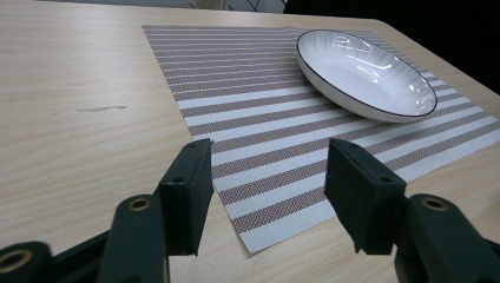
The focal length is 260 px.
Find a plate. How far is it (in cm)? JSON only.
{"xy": [356, 73], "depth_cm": 36.6}
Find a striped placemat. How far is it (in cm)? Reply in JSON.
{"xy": [252, 106], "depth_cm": 26.2}
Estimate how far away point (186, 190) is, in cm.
7.0
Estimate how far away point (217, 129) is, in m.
0.23
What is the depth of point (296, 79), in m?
0.32
